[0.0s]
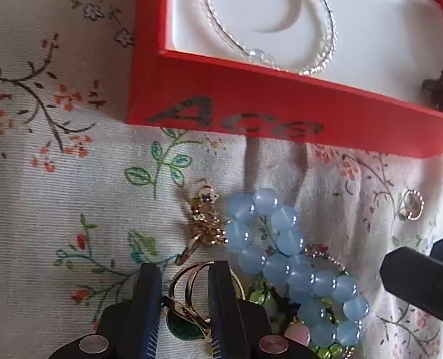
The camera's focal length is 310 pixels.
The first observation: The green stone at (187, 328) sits 12 cm from the camera.
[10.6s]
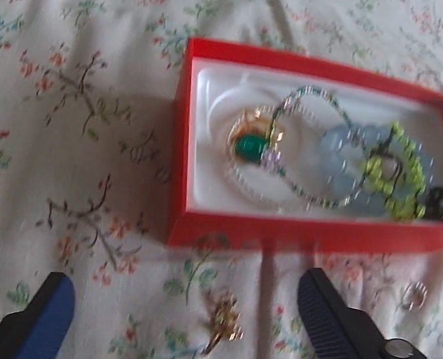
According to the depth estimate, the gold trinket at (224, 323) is 17 cm from the camera.
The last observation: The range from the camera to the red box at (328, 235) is 16 cm.
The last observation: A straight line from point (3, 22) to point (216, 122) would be 17 cm long.
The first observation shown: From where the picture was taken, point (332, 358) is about 15 cm away.
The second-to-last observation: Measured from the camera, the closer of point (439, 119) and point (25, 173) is point (25, 173).
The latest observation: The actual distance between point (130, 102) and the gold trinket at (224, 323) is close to 13 cm.
